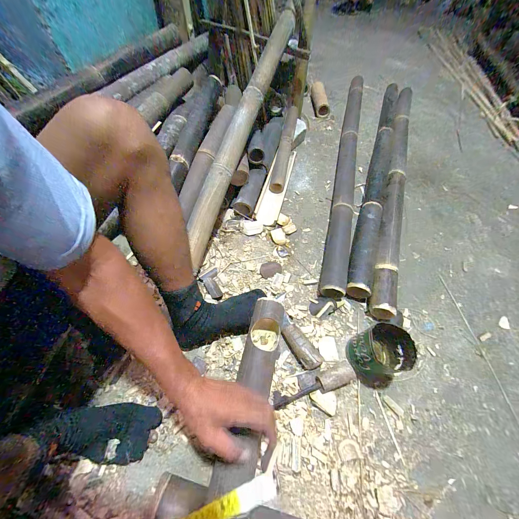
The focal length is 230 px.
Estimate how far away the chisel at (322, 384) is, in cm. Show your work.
Opposite edges: (274, 406), (353, 369)
Physical span ≈ 20.1 cm
Span in pixels = sqrt((353 - 274)^2 + (406 - 369)^2) = 87 px
Depth = focal length * physical span / span in pixels = 230 * 20.1 / 87 = 53.1 cm
